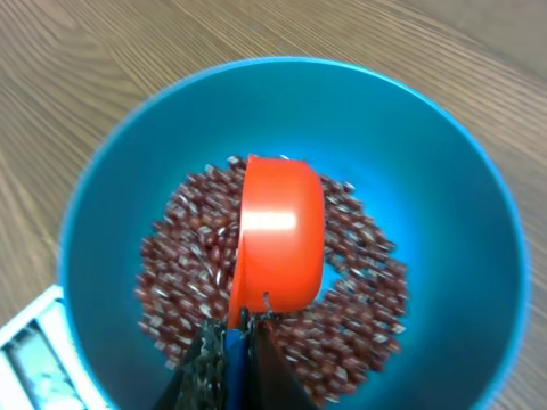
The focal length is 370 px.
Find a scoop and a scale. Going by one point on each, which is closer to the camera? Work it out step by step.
Scoop: at (279, 257), depth ≈ 12.4 cm
Scale: at (29, 375), depth ≈ 19.7 cm
Compare the depths: 12.4 < 19.7
Closer to the camera: scoop
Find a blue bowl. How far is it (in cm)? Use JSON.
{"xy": [315, 109], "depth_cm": 19.0}
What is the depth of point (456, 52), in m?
0.316
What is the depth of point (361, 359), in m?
0.163
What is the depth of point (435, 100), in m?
0.293
